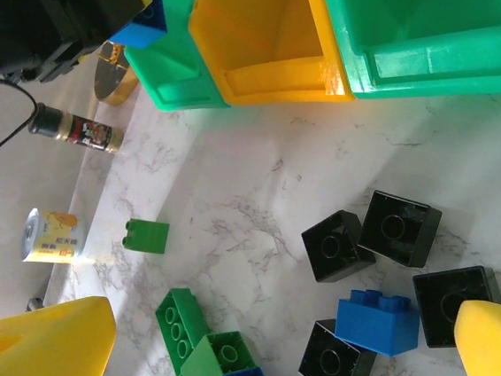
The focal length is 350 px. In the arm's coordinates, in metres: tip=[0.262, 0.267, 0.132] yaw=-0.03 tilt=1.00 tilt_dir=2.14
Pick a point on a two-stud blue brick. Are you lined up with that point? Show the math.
Two-stud blue brick: at (376, 322)
Where the gripper would land if lowered vertically: (422, 311)
Error right in the picture ≈ -0.020 m
Error up in the picture ≈ -0.005 m
Picture right, in the arm's axes = (cos(yaw), sin(yaw)) = (cos(-0.03), sin(-0.03)) = (1.000, -0.030)
Picture up, in the arm's axes = (-sin(yaw), cos(yaw)) = (0.030, 1.000)
Move = error right * picture right + error up * picture up = -0.020 * (1.000, -0.030) + (-0.005) * (0.030, 1.000) = (-0.020, -0.004) m
Goal = tip + move = (0.262, 0.267) + (-0.020, -0.004) = (0.242, 0.263) m
Distance to move = sqrt((-0.020)^2 + (-0.004)^2) = 0.02040 m
Lined up (within 0.02 m)? 0.02040 >= 0.02, so no
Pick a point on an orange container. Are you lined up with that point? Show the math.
Orange container: at (260, 28)
Where the gripper would land if lowered vertically: (422, 311)
Error right in the picture ≈ -0.103 m
Error up in the picture ≈ 0.220 m
Picture right, in the arm's axes = (cos(yaw), sin(yaw)) = (cos(-0.03), sin(-0.03)) = (1.000, -0.030)
Picture up, in the arm's axes = (-sin(yaw), cos(yaw)) = (0.030, 1.000)
Move = error right * picture right + error up * picture up = -0.103 * (1.000, -0.030) + 0.220 * (0.030, 1.000) = (-0.096, 0.223) m
Goal = tip + move = (0.262, 0.267) + (-0.096, 0.223) = (0.166, 0.490) m
Distance to move = sqrt((-0.096)^2 + 0.223^2) = 0.243 m
Lined up (within 0.02 m)? 0.243 >= 0.02, so no
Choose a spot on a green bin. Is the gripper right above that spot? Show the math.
Green bin: at (469, 35)
Where the gripper would land if lowered vertically: (422, 311)
Error right in the picture ≈ 0.046 m
Error up in the picture ≈ 0.112 m
Picture right, in the arm's axes = (cos(yaw), sin(yaw)) = (cos(-0.03), sin(-0.03)) = (1.000, -0.030)
Picture up, in the arm's axes = (-sin(yaw), cos(yaw)) = (0.030, 1.000)
Move = error right * picture right + error up * picture up = 0.046 * (1.000, -0.030) + 0.112 * (0.030, 1.000) = (0.049, 0.111) m
Goal = tip + move = (0.262, 0.267) + (0.049, 0.111) = (0.311, 0.378) m
Distance to move = sqrt(0.049^2 + 0.111^2) = 0.121 m
Lined up (within 0.02 m)? 0.121 >= 0.02, so no
